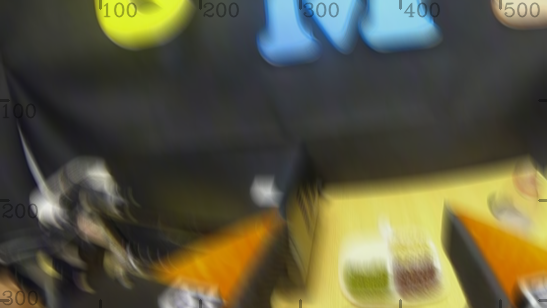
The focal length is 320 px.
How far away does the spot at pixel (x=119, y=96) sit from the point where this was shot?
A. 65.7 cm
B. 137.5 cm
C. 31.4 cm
A

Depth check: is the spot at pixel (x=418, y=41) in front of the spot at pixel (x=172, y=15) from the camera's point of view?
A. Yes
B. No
A

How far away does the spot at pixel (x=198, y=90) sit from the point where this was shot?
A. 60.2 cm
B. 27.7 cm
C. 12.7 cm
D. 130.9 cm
A

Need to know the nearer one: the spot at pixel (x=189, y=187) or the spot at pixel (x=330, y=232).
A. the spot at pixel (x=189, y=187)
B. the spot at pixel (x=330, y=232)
A

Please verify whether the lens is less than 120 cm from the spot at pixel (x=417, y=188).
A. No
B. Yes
B

